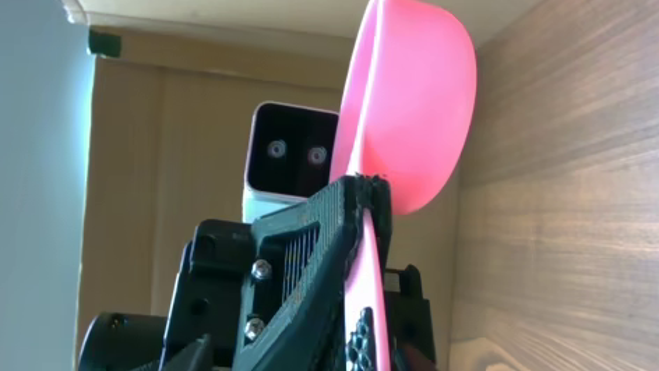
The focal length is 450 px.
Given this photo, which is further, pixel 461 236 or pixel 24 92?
pixel 24 92

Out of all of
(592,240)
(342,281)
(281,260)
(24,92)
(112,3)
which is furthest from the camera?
(24,92)

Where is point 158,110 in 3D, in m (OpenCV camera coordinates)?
(-0.338, -0.147, 0.876)

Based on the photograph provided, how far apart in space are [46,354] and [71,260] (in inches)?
18.34

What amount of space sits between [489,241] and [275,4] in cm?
55.8

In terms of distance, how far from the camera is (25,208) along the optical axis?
202.7 cm

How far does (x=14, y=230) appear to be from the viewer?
201.7 cm

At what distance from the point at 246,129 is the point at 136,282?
1.225 ft

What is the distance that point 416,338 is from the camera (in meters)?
0.179

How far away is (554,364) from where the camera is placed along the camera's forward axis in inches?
24.62

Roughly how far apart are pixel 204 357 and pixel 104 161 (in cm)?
88.3

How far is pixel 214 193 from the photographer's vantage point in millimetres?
889

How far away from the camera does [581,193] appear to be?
61.2 centimetres

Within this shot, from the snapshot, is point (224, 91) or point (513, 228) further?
point (224, 91)

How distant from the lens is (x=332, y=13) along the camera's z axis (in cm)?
79.6

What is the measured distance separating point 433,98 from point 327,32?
0.800 metres

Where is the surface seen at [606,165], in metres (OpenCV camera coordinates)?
(0.339, -0.024, 0.575)

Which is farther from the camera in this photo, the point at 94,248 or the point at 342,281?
the point at 94,248

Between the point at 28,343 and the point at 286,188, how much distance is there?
240.9 cm

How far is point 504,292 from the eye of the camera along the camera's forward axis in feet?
2.485

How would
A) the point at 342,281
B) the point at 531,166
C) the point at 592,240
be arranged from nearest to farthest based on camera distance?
the point at 342,281
the point at 592,240
the point at 531,166

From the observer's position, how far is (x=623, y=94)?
0.560 m

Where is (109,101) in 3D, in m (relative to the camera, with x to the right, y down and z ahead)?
(-0.429, -0.165, 0.860)
